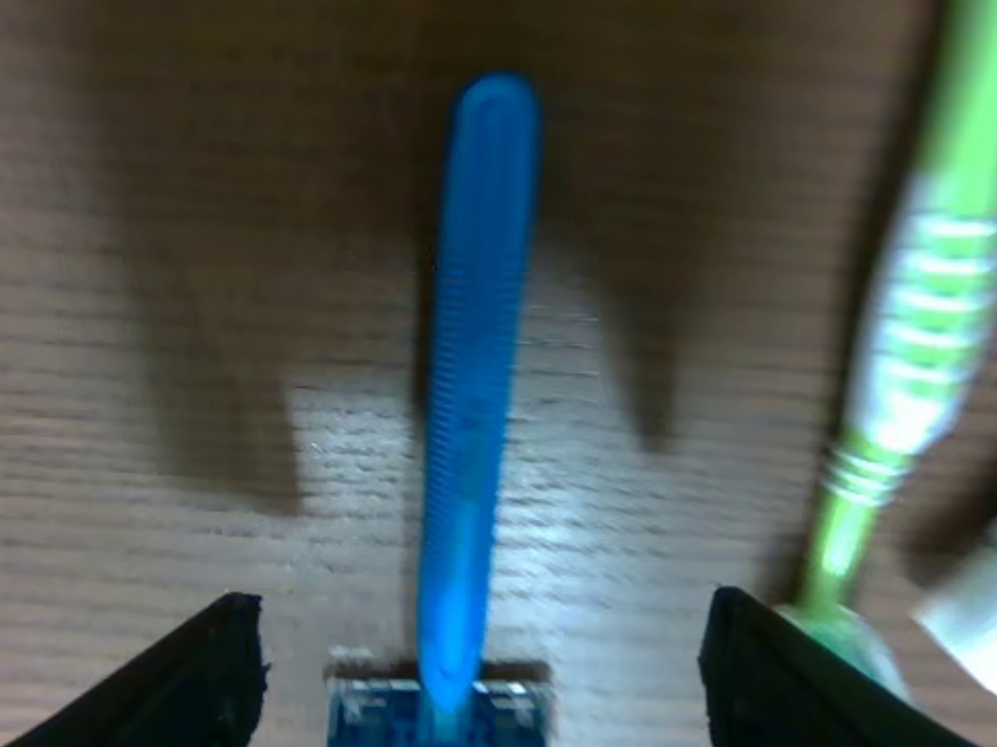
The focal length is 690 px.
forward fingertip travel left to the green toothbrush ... 20 mm
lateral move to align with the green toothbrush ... right 66 mm
